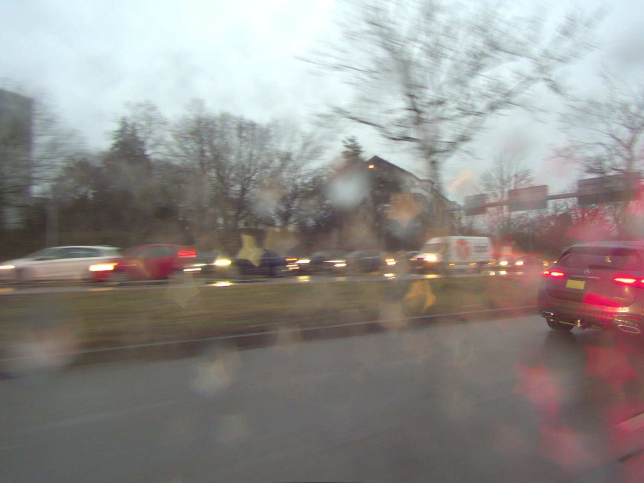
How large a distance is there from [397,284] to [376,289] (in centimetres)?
151

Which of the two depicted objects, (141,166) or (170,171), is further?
(170,171)

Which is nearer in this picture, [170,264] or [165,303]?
[165,303]

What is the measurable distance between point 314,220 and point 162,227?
61.8ft

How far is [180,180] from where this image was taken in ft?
104

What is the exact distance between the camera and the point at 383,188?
143ft

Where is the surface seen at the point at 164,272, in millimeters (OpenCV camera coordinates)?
(-6311, 1209, 15856)

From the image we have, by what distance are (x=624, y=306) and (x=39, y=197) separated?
3898 cm

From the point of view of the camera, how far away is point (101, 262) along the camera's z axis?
15.0 m

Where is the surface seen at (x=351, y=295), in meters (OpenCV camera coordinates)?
(0.87, 1.50, 11.49)

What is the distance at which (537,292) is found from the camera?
5.93 meters

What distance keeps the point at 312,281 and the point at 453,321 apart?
6.44 metres

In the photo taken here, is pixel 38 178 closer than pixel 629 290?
No

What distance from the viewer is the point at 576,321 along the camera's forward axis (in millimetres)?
5499

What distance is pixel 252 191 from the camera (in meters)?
36.7

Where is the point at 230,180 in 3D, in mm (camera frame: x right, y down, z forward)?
(-8710, -5582, 37561)

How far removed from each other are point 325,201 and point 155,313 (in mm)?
32906

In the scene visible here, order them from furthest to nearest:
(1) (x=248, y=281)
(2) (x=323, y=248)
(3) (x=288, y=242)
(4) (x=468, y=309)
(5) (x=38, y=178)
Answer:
1. (2) (x=323, y=248)
2. (3) (x=288, y=242)
3. (5) (x=38, y=178)
4. (1) (x=248, y=281)
5. (4) (x=468, y=309)

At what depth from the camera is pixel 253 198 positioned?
42336 millimetres

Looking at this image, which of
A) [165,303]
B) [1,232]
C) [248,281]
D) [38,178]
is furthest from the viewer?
[38,178]

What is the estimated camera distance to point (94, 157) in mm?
29408

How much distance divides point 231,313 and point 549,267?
5311 millimetres

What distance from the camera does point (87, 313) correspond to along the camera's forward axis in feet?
26.0
